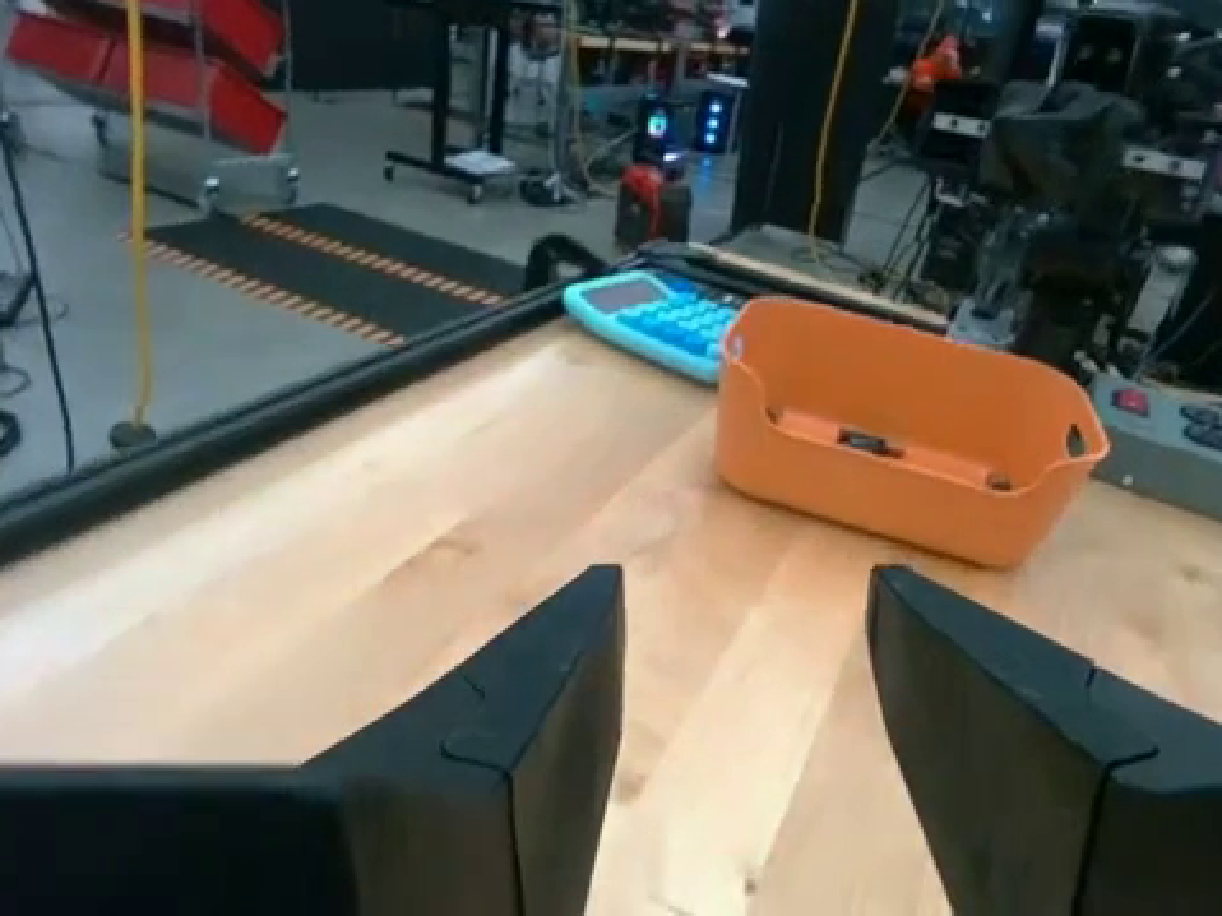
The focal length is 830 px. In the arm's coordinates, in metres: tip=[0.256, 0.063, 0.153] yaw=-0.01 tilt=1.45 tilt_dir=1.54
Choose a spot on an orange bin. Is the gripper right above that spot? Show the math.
Orange bin: at (914, 435)
Where the gripper would land: below the picture
Offset right in the picture ≈ 0.164 m
Offset up in the picture ≈ 0.394 m
Picture right, in the arm's axes = (cos(yaw), sin(yaw)) = (cos(-0.01), sin(-0.01)) = (1.000, -0.010)
Picture up, in the arm's axes = (-sin(yaw), cos(yaw)) = (0.010, 1.000)
Move = offset right × picture right + offset up × picture up = 0.164 × (1.000, -0.010) + 0.394 × (0.010, 1.000) = (0.168, 0.392) m
New position = tip + move = (0.256, 0.063) + (0.168, 0.392) = (0.424, 0.455) m
Length of the move = √(0.168² + 0.392²) = 0.426 m
Lined up (within 0.02 m)? 0.426 ≥ 0.02, so no
